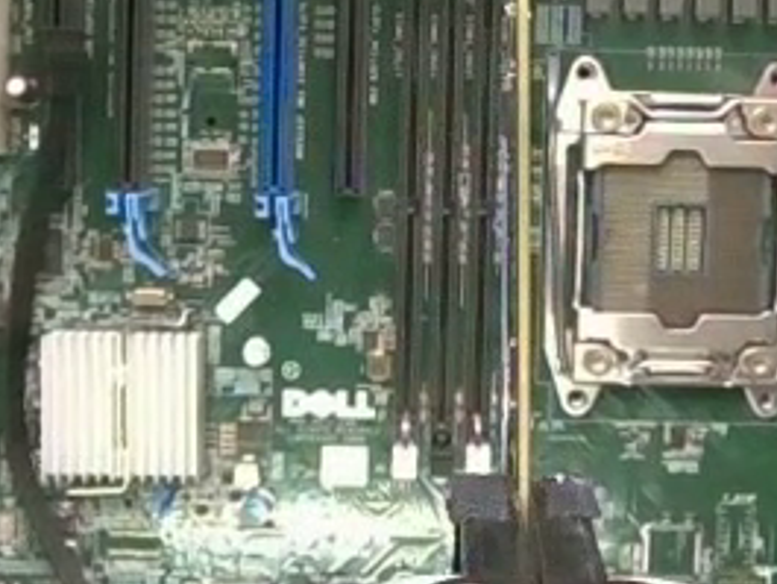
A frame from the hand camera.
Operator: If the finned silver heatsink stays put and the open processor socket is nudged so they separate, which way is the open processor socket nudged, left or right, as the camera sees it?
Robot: right
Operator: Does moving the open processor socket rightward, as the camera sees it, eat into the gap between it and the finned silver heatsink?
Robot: no
